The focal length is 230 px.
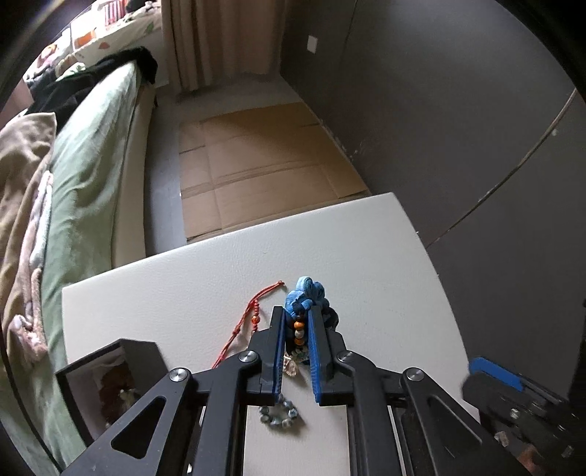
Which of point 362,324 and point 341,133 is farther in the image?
point 341,133

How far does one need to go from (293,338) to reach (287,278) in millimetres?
89

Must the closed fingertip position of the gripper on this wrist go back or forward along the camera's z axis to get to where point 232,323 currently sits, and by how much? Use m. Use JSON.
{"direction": "forward", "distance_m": 0.054}

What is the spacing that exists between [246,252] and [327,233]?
0.083m

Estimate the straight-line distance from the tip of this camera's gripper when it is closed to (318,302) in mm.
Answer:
15

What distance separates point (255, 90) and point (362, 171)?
0.848 metres

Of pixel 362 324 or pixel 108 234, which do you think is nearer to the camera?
pixel 362 324

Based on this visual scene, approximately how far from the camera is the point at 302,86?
988mm

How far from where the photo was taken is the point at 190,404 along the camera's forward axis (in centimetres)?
6.0

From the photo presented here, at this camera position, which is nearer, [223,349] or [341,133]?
[223,349]

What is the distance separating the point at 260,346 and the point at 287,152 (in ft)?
2.970

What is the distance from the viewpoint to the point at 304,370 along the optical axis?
17.5cm

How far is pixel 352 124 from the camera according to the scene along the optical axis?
770 mm

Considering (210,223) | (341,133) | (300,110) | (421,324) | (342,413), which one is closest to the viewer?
(342,413)

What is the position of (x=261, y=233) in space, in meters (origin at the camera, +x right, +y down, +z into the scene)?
(-0.033, -0.021, 0.219)

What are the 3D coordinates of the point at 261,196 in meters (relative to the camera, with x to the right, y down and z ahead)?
(-0.116, -0.204, 0.770)

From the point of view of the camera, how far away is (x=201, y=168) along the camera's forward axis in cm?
80.1

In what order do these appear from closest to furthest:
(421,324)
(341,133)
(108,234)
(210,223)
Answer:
1. (421,324)
2. (108,234)
3. (210,223)
4. (341,133)

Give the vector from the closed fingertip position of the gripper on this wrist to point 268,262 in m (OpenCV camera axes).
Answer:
(-0.024, -0.027, 0.078)

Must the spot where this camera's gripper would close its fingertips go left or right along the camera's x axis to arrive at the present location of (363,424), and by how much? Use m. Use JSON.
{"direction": "right", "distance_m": 0.019}

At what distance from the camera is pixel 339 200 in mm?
793

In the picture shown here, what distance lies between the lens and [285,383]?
16.9 cm

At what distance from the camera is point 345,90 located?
71.2cm

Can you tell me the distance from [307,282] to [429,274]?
16.2 cm

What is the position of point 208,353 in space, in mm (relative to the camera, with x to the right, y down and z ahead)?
(-75, 85, 171)

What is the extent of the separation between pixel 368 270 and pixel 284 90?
4.364ft

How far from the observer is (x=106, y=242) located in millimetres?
340
